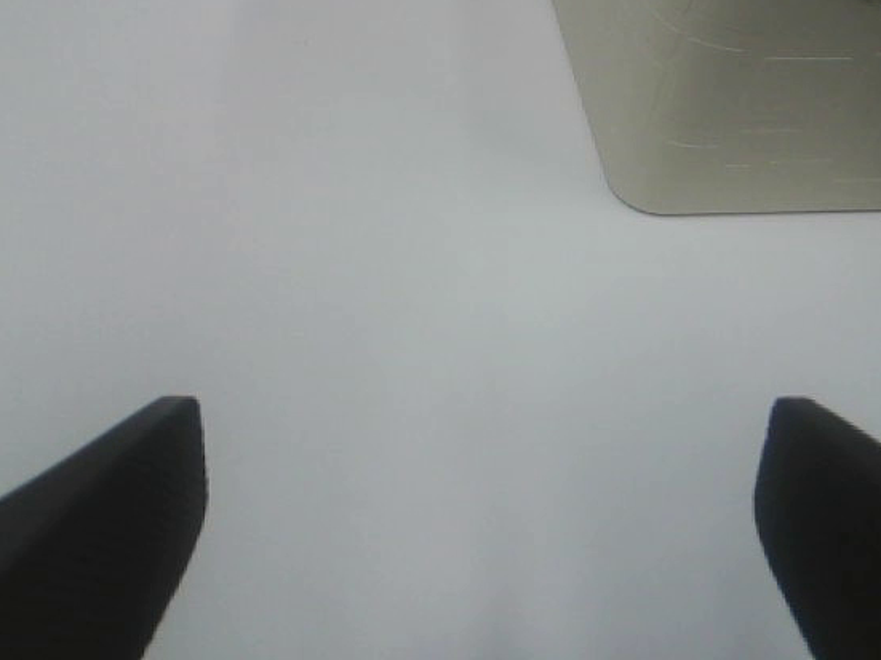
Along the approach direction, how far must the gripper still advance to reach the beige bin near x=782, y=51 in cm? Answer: 28.0 centimeters.
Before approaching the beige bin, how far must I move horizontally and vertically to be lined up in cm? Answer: 14.6 centimeters right, then 2.4 centimeters up.
